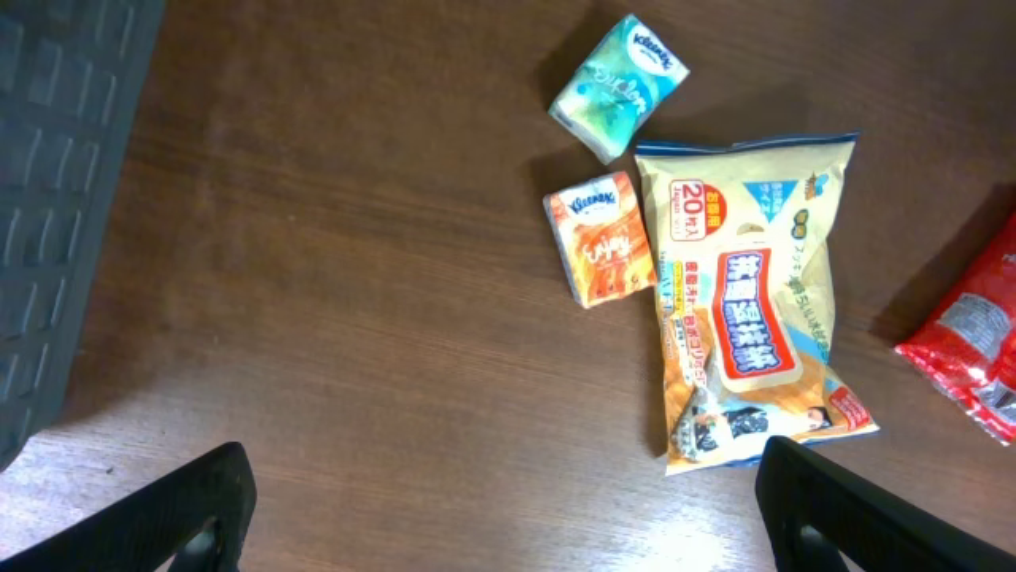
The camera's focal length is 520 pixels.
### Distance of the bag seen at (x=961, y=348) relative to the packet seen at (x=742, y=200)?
approximately 19.4 cm

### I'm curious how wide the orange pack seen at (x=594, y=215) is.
approximately 5.3 cm

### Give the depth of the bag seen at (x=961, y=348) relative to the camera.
approximately 35.0 cm

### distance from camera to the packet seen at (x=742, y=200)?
approximately 31.9 cm

